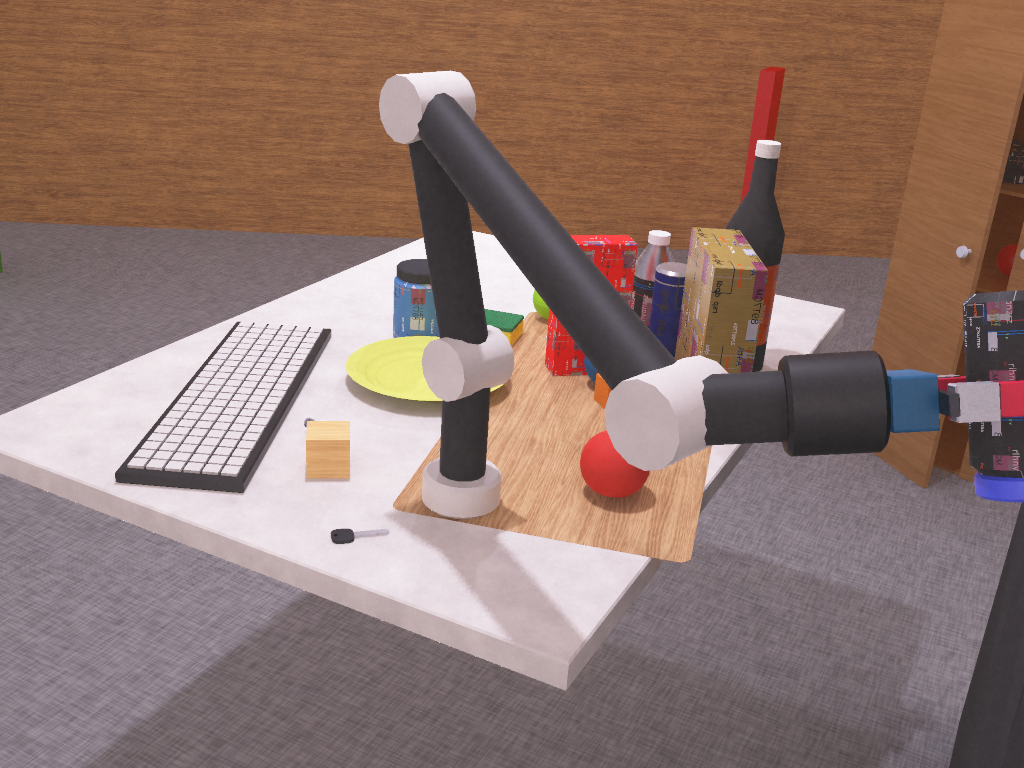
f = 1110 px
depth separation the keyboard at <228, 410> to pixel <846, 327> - 248.6 cm
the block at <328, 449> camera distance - 114.3 cm
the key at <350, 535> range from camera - 105.1 cm
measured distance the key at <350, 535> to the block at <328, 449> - 12.4 cm
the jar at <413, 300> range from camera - 146.9 cm
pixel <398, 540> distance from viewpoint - 105.5 cm
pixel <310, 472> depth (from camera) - 115.1 cm
